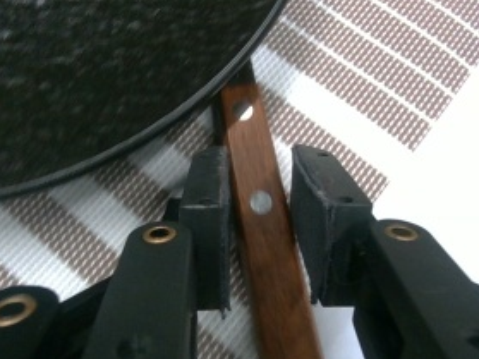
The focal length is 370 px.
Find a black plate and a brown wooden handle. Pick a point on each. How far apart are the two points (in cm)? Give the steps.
Black plate: pixel (31, 85), depth ≈ 10.3 cm
Brown wooden handle: pixel (289, 349), depth ≈ 8.8 cm
Offset in the image plane ≈ 9.7 cm
Depth offset = 10.3 − 8.8 = 1.5 cm
Total distance = √(offset in the image plane² + depth offset²) = √(9.7² + 1.5²) = 9.8 cm
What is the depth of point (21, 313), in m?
0.061
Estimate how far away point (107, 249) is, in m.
0.108
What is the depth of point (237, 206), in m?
0.098
